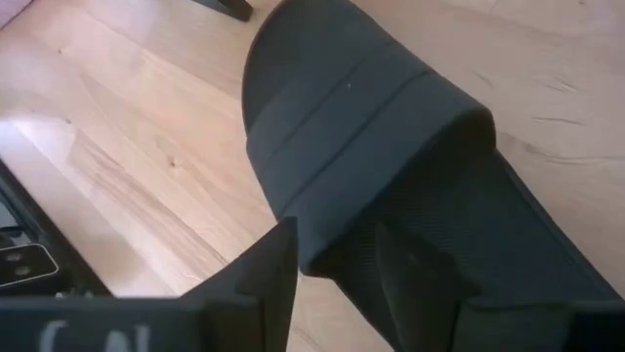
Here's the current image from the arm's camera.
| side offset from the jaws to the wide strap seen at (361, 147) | Right by 0.7 cm. |
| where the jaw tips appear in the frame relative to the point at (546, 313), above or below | Above. |
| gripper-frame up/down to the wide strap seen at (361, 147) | Up by 2.6 cm. |
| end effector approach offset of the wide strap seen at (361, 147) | 1.0 cm. |
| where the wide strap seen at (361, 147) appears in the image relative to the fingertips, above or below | Above. |
